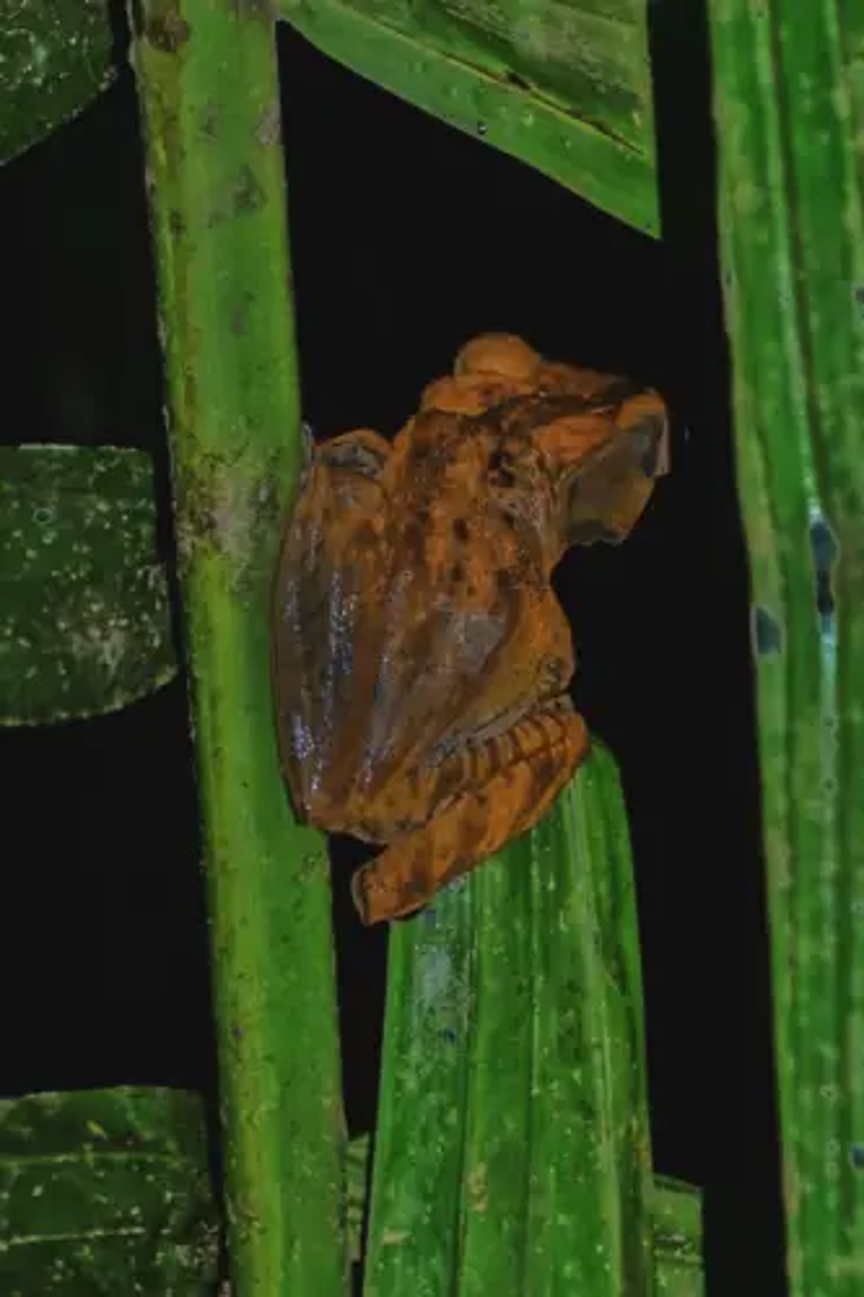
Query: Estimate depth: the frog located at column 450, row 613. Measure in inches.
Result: 11.2 inches.
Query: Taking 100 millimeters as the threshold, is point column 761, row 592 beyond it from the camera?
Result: Yes.
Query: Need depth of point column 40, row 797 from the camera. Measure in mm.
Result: 327 millimeters.
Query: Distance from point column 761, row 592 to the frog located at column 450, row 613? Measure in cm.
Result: 2.7 centimeters.
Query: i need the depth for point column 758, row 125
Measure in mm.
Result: 270 millimeters.
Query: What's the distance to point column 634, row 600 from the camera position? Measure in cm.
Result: 28.8 centimeters.
